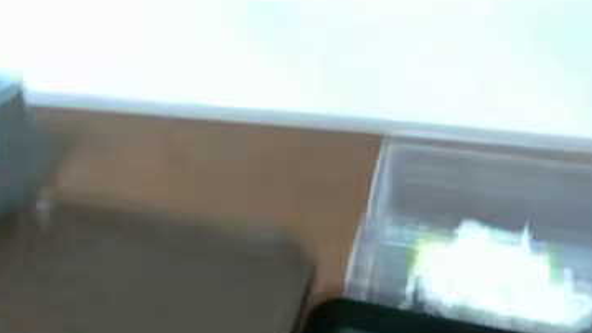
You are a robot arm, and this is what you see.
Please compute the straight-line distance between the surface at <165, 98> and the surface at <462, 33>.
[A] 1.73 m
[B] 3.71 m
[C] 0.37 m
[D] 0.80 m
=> [C] 0.37 m
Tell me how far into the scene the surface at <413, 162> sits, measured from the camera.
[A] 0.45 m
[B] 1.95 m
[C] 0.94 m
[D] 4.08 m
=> [A] 0.45 m
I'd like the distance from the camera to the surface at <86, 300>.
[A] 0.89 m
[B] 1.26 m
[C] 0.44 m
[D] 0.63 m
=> [C] 0.44 m
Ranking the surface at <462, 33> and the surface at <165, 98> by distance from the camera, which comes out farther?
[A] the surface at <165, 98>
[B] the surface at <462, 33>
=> [A] the surface at <165, 98>
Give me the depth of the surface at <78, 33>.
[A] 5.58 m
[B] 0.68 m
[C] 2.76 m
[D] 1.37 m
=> [B] 0.68 m
